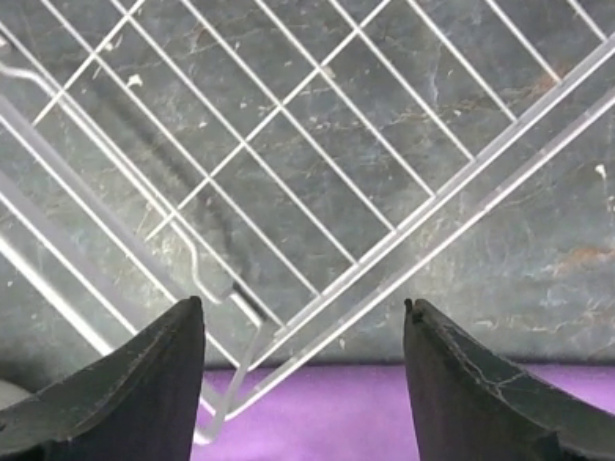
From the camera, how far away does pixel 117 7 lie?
349mm

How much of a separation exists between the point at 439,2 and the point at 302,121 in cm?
9.7

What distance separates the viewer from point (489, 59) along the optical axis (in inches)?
13.12

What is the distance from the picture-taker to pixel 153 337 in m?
0.117

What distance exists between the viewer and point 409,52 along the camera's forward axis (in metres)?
0.337

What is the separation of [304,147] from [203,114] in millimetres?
61

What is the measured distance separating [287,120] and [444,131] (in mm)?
88

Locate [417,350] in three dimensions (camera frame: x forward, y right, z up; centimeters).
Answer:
(13.0, 2.3, -2.5)

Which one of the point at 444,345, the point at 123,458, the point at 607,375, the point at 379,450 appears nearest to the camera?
the point at 123,458

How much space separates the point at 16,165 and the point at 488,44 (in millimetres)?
285

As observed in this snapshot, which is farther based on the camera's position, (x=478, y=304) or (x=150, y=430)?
(x=478, y=304)

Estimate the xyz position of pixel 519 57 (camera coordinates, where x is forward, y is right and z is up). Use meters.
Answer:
(0.332, 0.114, 0.093)

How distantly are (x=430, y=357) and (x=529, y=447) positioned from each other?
0.165 feet

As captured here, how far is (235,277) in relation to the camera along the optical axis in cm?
34.8

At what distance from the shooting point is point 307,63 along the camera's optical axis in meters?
0.344

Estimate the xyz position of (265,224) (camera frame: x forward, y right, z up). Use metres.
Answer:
(0.367, -0.025, 0.004)

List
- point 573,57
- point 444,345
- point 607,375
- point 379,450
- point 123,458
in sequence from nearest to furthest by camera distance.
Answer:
1. point 123,458
2. point 444,345
3. point 573,57
4. point 607,375
5. point 379,450

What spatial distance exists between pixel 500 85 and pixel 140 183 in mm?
214

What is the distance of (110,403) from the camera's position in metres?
0.086

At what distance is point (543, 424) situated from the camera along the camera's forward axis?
0.077 metres

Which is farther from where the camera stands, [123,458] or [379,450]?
[379,450]

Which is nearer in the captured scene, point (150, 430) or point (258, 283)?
point (150, 430)

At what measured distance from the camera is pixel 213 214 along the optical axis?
369 mm
